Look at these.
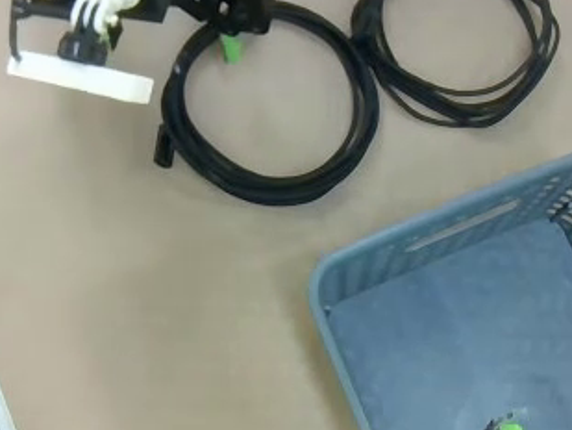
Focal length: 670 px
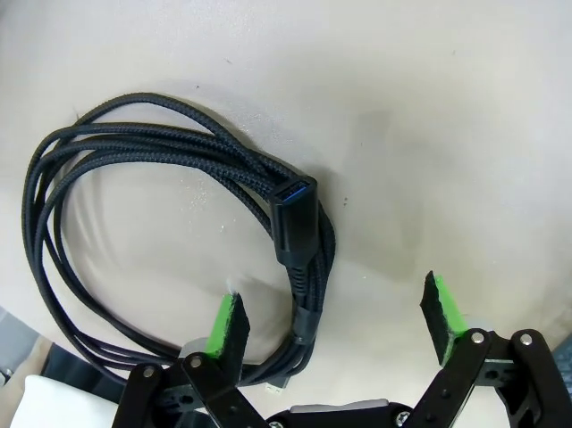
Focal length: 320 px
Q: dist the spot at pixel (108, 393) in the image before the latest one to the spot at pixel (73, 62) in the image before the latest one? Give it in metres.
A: 0.251 m
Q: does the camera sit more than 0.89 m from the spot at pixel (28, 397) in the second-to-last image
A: No
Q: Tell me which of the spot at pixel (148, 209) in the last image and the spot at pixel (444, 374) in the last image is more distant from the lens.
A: The spot at pixel (148, 209) in the last image
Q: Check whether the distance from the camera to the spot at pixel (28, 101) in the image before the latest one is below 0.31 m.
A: No
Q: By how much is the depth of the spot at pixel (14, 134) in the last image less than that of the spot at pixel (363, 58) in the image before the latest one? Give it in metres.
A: 0.396 m
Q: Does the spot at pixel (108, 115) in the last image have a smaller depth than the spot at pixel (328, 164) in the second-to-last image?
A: Yes
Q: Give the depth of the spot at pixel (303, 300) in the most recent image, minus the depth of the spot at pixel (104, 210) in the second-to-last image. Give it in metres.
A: -0.353 m
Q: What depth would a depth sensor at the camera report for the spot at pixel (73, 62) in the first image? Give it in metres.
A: 0.320 m
